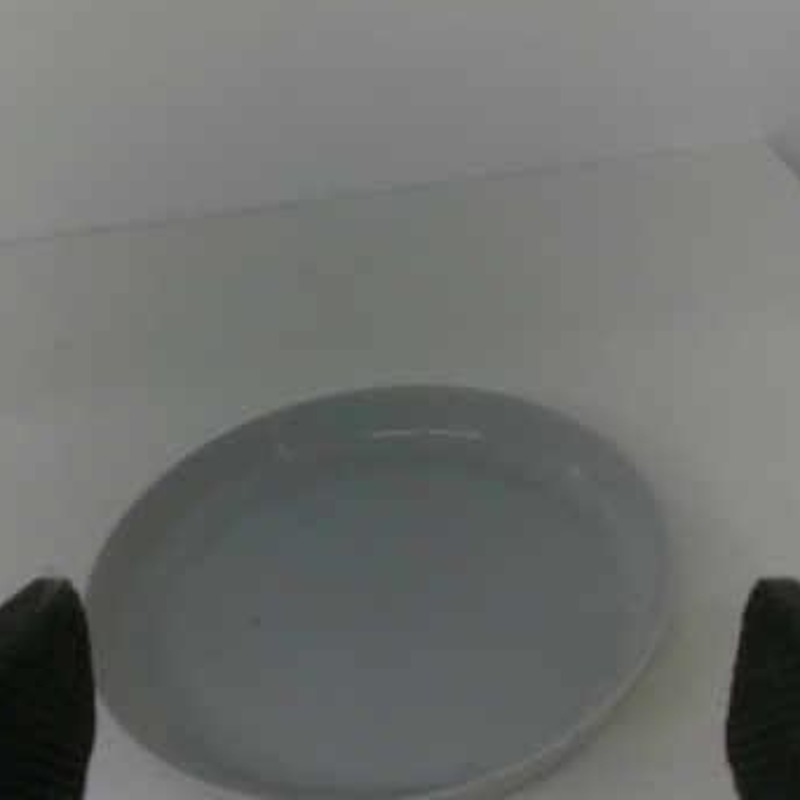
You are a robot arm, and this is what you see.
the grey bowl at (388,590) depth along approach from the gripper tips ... 198 millimetres.
